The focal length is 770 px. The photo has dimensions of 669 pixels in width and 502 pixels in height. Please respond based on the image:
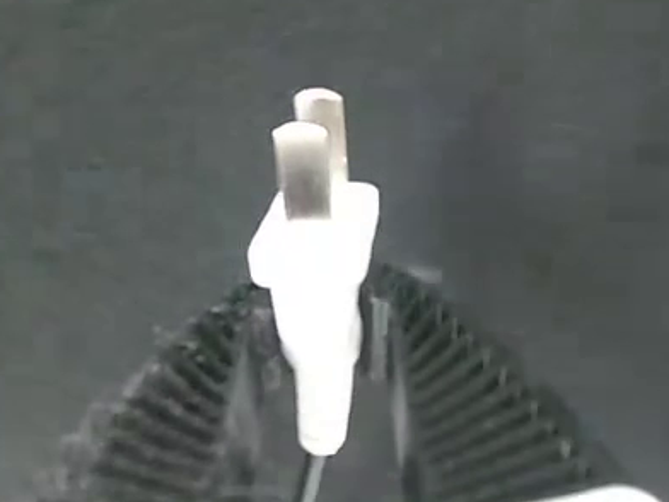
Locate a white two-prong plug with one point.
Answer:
[311, 236]

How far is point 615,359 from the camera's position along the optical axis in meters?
0.20

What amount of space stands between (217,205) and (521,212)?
0.223 feet

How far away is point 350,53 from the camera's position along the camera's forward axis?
15.5 cm

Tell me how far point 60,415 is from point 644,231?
0.456ft

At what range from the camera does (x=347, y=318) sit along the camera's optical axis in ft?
0.40

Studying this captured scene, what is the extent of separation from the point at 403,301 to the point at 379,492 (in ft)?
0.31

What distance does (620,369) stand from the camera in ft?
0.64

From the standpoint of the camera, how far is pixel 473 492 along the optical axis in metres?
0.09

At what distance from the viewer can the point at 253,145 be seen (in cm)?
15.9

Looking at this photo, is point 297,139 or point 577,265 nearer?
point 297,139

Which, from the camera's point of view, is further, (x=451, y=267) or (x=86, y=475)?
(x=451, y=267)

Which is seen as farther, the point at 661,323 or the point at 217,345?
the point at 661,323

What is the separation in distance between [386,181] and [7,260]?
3.11 inches

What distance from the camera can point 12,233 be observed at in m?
0.16

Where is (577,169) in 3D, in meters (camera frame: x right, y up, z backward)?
(0.055, 0.018, -0.173)

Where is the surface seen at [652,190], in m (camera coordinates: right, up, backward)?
(0.075, 0.014, -0.178)

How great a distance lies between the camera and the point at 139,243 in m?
0.16
